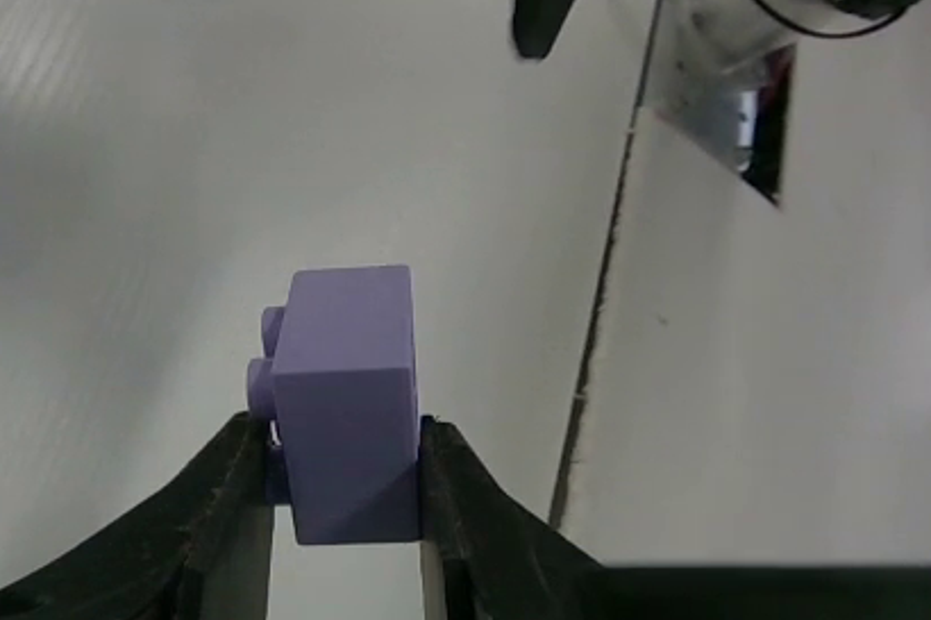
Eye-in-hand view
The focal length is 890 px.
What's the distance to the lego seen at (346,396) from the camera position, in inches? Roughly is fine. 5 inches.
